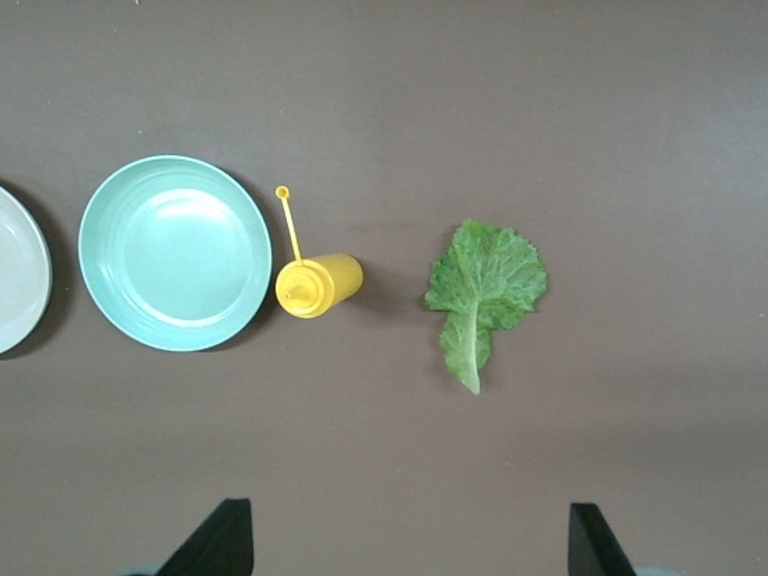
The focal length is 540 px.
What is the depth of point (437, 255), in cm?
56.9
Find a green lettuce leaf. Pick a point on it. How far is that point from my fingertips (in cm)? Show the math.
Where the fingertips would meet: pixel (415, 515), depth ~ 16.4 cm
Green lettuce leaf: pixel (483, 288), depth ~ 55.2 cm
Ahead = object depth - fingertip depth = 55.2 - 16.4 = 38.8 cm
Right of the fingertips ~ 4.4 cm
Down from the fingertips ~ -9.0 cm
Total distance = sqrt(ahead**2 + right**2 + down**2) = sqrt(38.8**2 + 4.4**2 + (-9.0)**2) = 40.1 cm
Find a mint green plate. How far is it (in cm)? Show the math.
Location: (175, 253)
Edge pixels: (104, 182), (246, 324)
Apparent span = sqrt((246 - 104)**2 + (324 - 182)**2) = 201 px
Physical span ~ 20.0 cm
Distance from the camera = focal length * physical span / apparent span = 540 * 20.0 / 201 = 53.7 cm
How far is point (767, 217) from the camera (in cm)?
55.6
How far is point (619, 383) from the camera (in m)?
0.58
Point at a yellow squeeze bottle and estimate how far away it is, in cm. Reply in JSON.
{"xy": [319, 284], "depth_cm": 42.5}
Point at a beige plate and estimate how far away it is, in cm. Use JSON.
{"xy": [11, 281], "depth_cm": 56.9}
